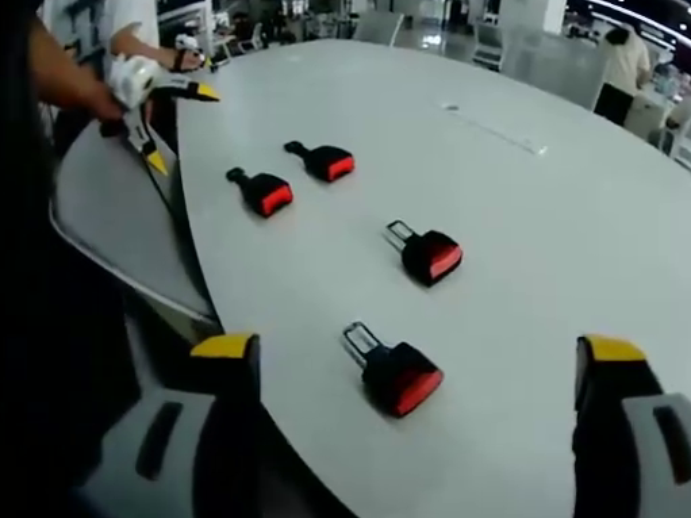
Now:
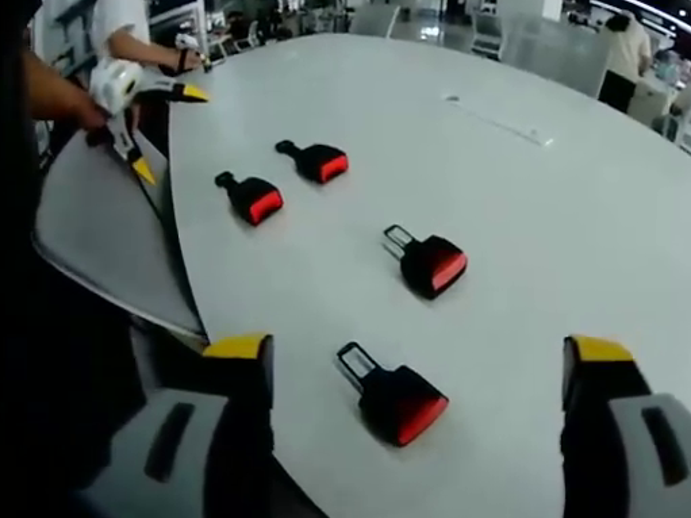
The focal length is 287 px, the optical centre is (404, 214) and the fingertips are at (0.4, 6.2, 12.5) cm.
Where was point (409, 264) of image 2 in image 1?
[409, 255]
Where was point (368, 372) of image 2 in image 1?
[371, 349]
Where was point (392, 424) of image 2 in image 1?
[392, 396]
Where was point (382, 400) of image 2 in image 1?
[383, 374]
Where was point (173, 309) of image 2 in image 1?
[186, 293]
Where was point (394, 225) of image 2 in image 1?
[396, 220]
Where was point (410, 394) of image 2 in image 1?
[408, 368]
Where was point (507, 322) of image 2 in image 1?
[498, 310]
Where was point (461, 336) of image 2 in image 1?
[456, 320]
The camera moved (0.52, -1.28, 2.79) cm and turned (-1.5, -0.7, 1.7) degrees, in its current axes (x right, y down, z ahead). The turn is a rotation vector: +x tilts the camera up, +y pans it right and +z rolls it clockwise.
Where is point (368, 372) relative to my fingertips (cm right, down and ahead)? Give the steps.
Match in image 1: (371, 349)
Lens distortion: too large to triangulate
Depth by eye ≈ 19.3 cm
Right of the camera ≈ -2.8 cm
Down from the camera ≈ 12.1 cm
From the fingertips = (right, down, depth) - fingertips = (-2.8, 12.1, 19.3) - (0.4, 6.2, 12.5) = (-3.2, 5.9, 6.8) cm
Between the fingers? no
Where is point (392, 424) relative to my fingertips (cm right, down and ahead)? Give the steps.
Match in image 1: (392, 396)
Lens distortion: too large to triangulate
Depth by eye ≈ 15.2 cm
Right of the camera ≈ -0.8 cm
Down from the camera ≈ 13.9 cm
From the fingertips = (right, down, depth) - fingertips = (-0.8, 13.9, 15.2) - (0.4, 6.2, 12.5) = (-1.2, 7.7, 2.7) cm
Between the fingers? no
